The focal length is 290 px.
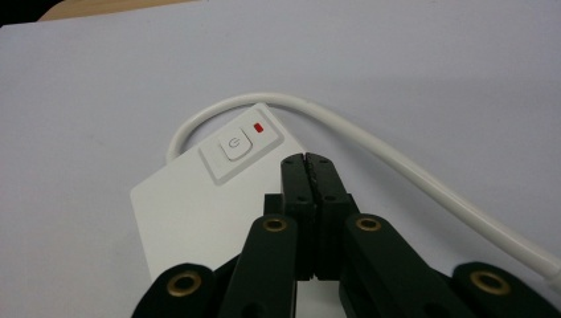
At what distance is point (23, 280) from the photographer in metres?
0.17

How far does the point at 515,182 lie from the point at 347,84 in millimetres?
97

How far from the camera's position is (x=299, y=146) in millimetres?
130

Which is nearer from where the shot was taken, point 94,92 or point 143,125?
point 143,125

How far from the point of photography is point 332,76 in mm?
182

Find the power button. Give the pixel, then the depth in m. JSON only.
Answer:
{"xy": [236, 145], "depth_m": 0.139}

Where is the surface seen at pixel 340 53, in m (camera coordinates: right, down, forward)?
(0.040, -0.070, 0.191)

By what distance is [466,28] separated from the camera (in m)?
0.17

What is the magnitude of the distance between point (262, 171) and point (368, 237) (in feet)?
0.23

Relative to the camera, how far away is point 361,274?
2.45 inches

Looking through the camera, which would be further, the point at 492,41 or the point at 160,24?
the point at 160,24

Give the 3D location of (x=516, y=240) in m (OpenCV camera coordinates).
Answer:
(0.074, 0.025, 0.089)

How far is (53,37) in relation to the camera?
363 millimetres

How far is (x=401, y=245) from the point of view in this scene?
0.06m

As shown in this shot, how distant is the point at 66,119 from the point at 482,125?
30.5 cm

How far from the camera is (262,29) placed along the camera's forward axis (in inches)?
9.18

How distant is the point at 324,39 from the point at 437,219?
5.59 inches

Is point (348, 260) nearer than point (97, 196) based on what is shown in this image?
Yes
